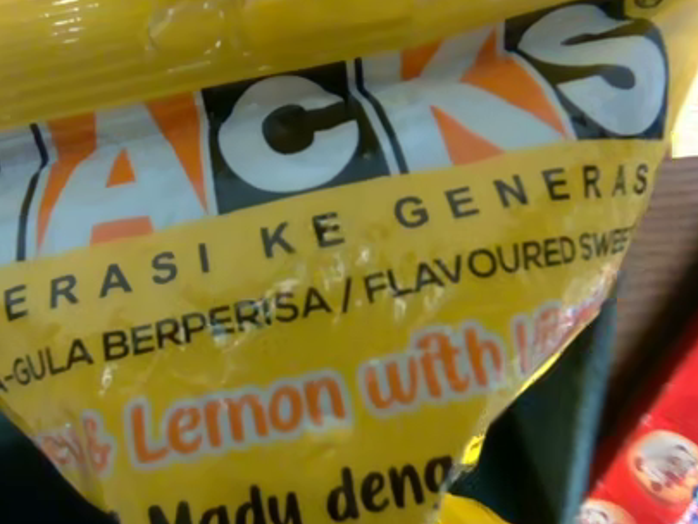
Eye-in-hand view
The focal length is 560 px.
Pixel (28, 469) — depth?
0.158 meters
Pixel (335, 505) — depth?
0.060 meters
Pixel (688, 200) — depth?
0.182 meters
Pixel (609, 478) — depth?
0.180 meters
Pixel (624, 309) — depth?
0.190 meters
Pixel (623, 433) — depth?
0.183 meters
